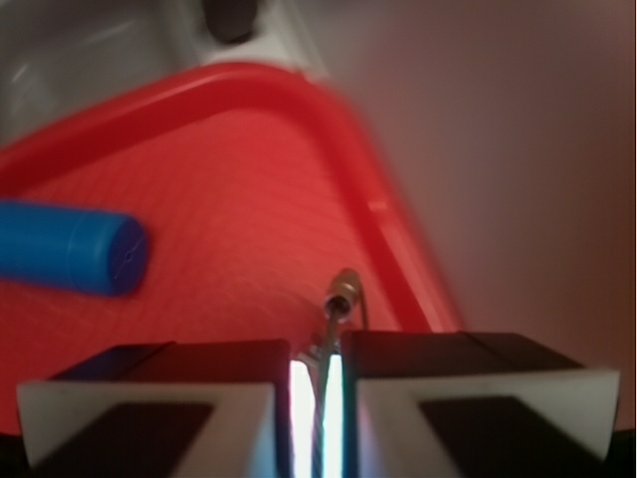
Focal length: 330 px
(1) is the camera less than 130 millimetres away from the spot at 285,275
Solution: no
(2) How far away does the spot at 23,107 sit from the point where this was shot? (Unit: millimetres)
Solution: 182
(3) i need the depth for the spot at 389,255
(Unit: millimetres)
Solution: 158
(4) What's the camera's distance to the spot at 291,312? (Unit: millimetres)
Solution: 159
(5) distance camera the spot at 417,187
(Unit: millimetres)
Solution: 177
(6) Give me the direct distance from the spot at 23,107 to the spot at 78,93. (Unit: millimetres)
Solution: 36
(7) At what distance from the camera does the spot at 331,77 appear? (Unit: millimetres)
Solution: 186
